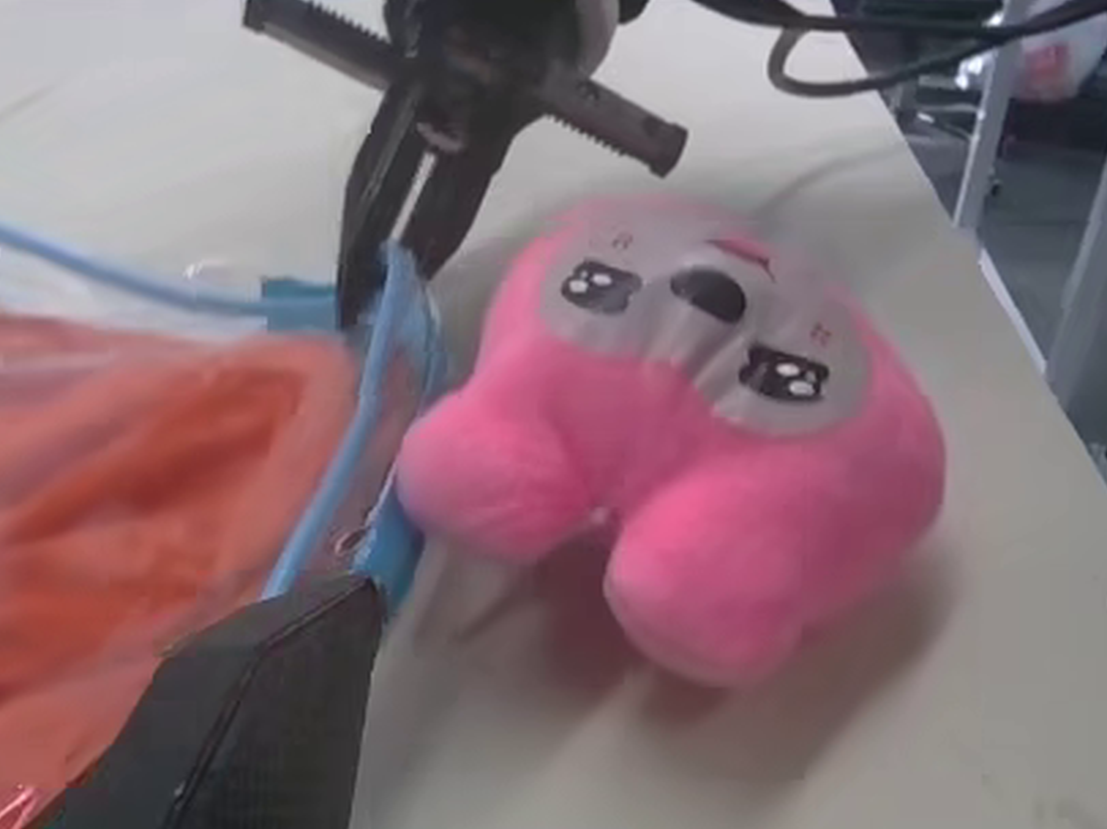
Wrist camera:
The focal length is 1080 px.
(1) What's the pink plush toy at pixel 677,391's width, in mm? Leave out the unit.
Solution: 87
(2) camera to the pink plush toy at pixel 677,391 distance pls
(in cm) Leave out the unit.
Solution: 18.3
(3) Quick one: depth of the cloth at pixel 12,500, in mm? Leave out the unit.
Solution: 185
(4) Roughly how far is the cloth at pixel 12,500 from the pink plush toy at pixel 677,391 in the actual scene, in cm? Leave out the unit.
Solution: 11.7
